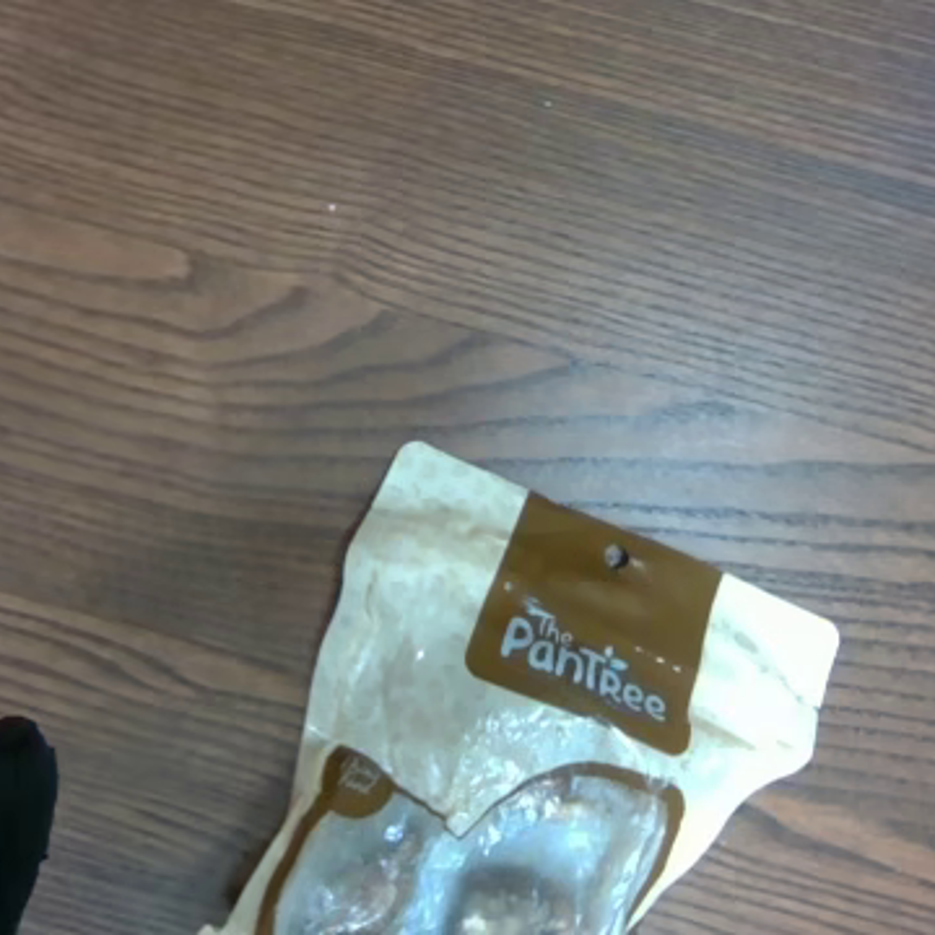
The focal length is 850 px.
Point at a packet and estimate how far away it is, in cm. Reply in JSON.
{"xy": [570, 686], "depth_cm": 26.9}
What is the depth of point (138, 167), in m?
0.286
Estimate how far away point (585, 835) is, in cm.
26.0
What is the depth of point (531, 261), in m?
0.288
